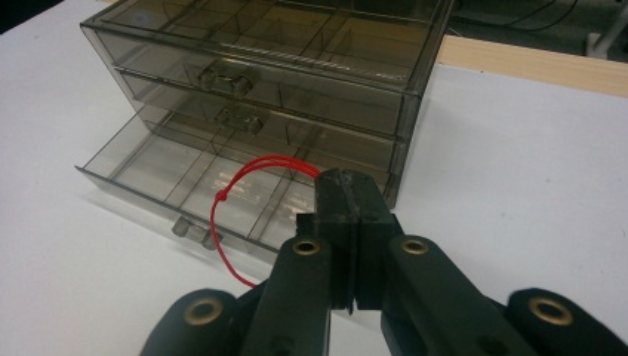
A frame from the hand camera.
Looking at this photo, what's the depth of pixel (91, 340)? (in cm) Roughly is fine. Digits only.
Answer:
19
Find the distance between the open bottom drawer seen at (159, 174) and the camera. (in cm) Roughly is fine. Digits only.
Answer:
27
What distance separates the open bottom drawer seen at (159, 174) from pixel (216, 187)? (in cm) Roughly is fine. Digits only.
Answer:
5
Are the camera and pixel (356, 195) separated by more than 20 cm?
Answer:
No
